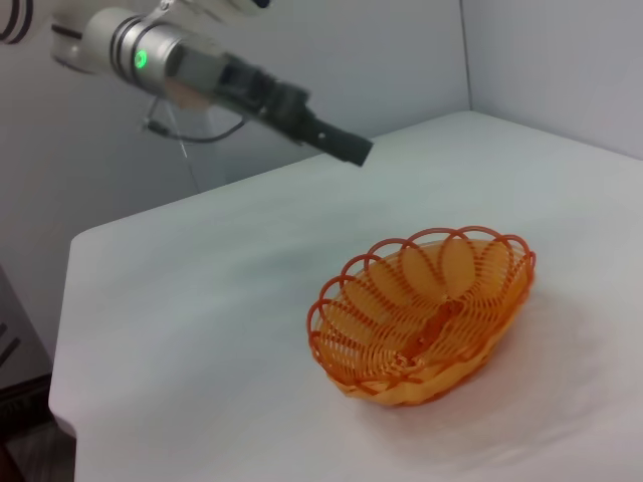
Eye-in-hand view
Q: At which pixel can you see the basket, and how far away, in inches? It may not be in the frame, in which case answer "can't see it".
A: (424, 312), 17.3 inches
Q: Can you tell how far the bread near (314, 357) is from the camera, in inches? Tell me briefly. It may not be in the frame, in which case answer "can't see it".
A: can't see it
